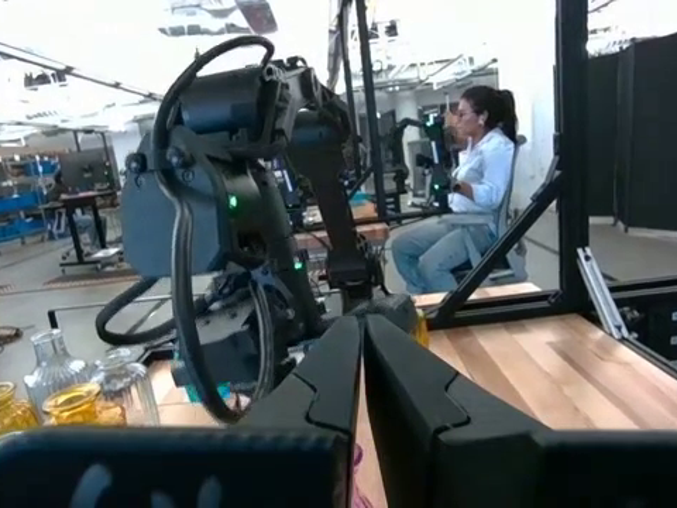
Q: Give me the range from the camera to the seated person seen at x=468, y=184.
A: 210.0 cm.
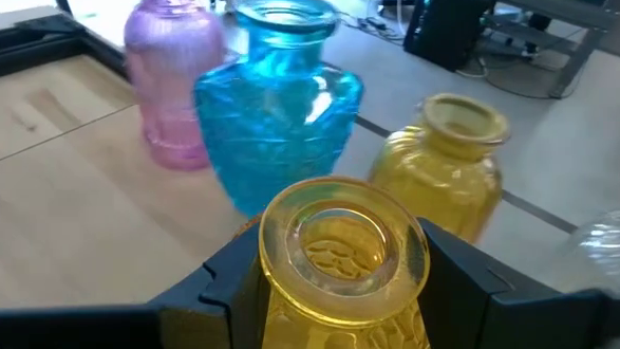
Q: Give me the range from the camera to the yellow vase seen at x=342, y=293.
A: 8.2 cm.
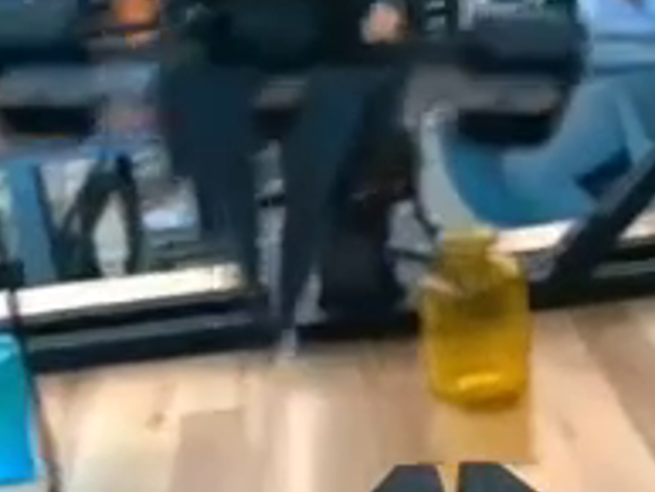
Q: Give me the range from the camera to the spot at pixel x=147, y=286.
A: 86.5 cm.
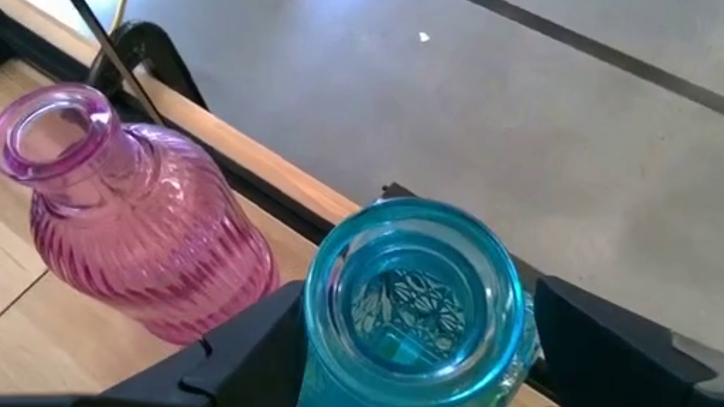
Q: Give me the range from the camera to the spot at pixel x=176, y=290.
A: 15.7 cm.
